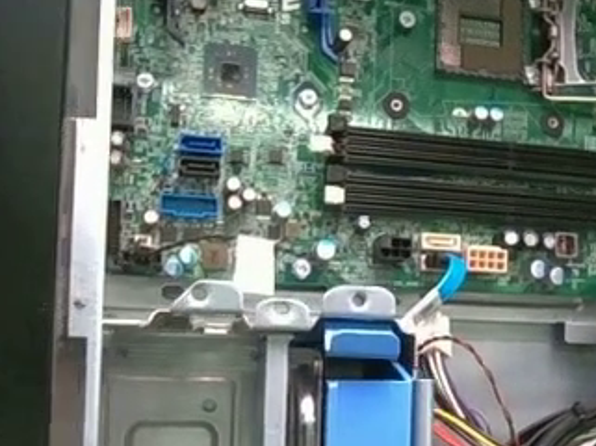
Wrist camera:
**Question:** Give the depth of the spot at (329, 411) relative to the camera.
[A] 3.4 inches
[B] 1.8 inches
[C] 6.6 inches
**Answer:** C

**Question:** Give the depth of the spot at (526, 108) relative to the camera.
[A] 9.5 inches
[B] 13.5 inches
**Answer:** B

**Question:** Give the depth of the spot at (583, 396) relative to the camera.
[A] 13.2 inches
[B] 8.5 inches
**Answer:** A

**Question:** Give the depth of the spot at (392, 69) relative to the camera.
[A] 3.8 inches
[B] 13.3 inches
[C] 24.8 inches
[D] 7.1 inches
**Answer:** B

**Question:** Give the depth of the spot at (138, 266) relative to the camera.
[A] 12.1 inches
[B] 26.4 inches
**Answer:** A

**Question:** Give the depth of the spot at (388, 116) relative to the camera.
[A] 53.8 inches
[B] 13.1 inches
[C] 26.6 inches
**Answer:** B

